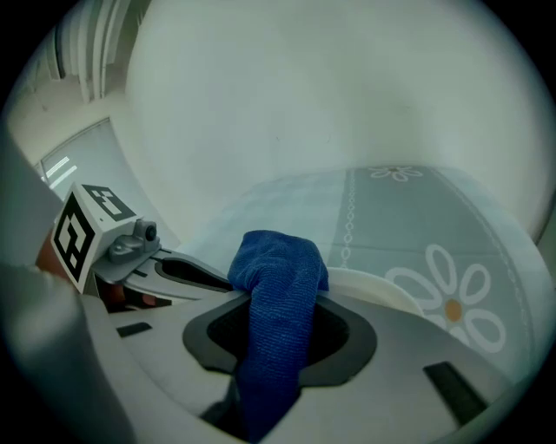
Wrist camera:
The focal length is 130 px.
Query: What distance separates the cloth near x=281, y=285 from the camera? Answer in a sentence.
Result: I'd say 7.8 cm.
Query: how about the spot at x=220, y=214, is it farther than 80 cm from the camera
Reply YES or NO.
Result: NO.
Query: How far back from the lens is the spot at x=224, y=179? Answer in a sentence.
Result: Its depth is about 69.8 cm.
